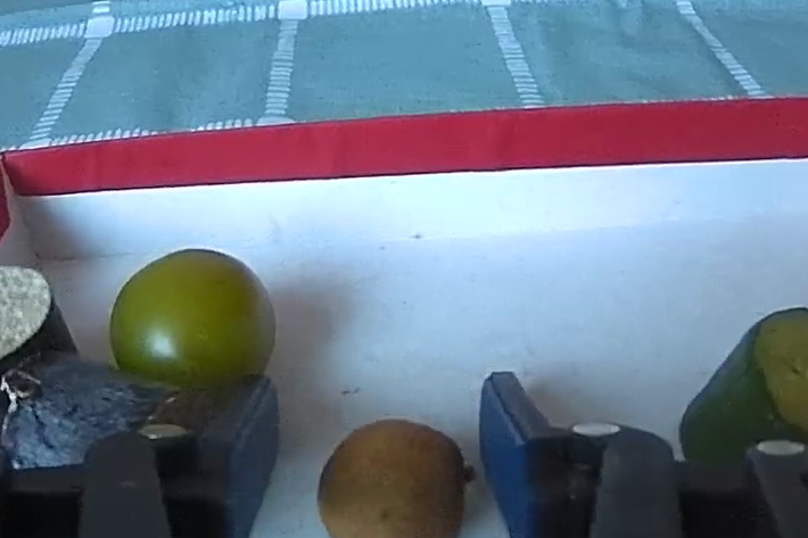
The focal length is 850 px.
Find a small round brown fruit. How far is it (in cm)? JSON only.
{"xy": [394, 495], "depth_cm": 13.2}
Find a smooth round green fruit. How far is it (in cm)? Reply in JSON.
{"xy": [192, 319], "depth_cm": 15.6}
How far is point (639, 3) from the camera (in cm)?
36.3
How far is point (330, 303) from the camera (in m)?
0.199
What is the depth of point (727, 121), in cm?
21.4
